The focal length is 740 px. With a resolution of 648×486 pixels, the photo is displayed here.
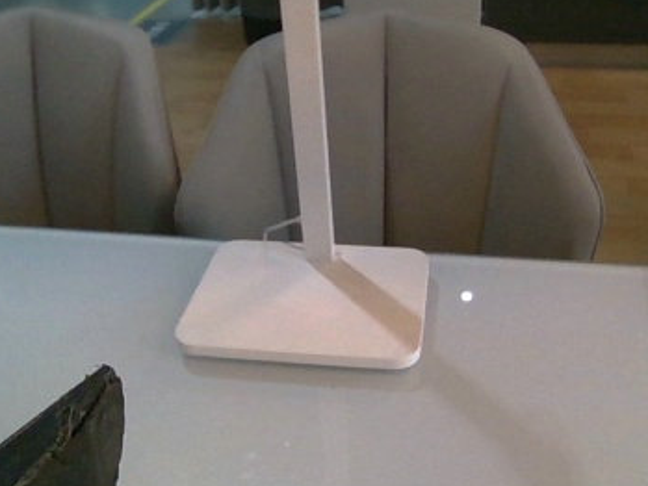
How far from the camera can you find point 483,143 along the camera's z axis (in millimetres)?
883

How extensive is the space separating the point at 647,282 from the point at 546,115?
22.9 centimetres

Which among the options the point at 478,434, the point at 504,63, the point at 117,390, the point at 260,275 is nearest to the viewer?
the point at 117,390

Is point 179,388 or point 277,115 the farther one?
point 277,115

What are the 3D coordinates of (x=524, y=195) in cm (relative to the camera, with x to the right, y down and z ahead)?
(23.9, -5.6, 86.8)

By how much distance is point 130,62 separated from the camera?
3.152ft

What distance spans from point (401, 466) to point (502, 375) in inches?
5.36

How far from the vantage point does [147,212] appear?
38.48 inches

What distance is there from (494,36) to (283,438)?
54.1 cm

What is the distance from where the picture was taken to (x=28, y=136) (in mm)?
1025

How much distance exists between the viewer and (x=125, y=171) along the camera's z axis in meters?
0.97

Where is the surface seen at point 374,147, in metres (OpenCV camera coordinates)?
(0.063, -0.119, 0.917)

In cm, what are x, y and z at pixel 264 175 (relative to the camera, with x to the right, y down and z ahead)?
(-7.1, -8.3, 90.9)

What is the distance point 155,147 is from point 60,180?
0.16 m

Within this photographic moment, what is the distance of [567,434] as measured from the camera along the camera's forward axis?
583 mm

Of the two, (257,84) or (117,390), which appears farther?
(257,84)

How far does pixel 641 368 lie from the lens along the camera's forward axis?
642 mm

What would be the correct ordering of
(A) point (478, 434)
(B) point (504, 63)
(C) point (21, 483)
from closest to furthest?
1. (C) point (21, 483)
2. (A) point (478, 434)
3. (B) point (504, 63)

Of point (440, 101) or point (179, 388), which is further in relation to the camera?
point (440, 101)

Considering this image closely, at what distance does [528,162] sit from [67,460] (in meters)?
0.82

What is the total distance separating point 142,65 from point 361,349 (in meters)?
0.53

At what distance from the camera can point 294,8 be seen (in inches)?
24.62

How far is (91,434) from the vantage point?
0.09m
